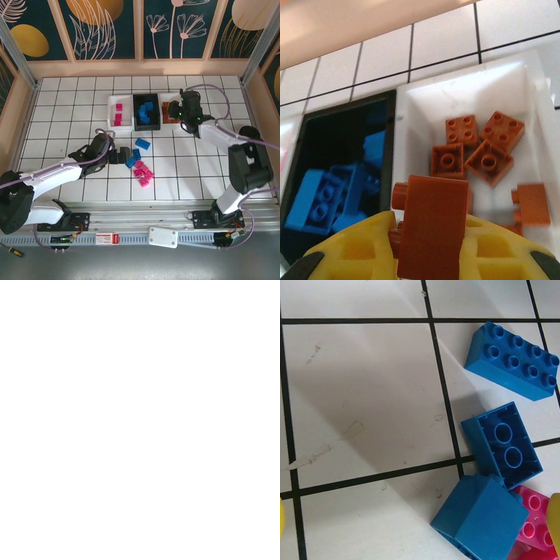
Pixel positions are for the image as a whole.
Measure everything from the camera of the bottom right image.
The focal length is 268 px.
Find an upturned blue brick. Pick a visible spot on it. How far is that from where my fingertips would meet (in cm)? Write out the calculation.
Where the fingertips would meet: at (414, 506), depth ≈ 9.4 cm
Upturned blue brick: at (503, 444), depth ≈ 16.8 cm
Ahead = object depth − fingertip depth = 16.8 − 9.4 = 7.4 cm
Right of the fingertips ≈ 5.7 cm
Down from the fingertips ≈ -1.1 cm
Distance = √(ahead² + right² + down²) = √(7.4² + 5.7² + (-1.1)²) = 9.4 cm
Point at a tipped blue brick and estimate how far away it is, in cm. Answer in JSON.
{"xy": [479, 519], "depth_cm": 14.0}
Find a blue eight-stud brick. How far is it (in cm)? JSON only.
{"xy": [512, 361], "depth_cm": 18.2}
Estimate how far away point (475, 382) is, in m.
0.192
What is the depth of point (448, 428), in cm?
17.9
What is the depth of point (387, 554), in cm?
15.1
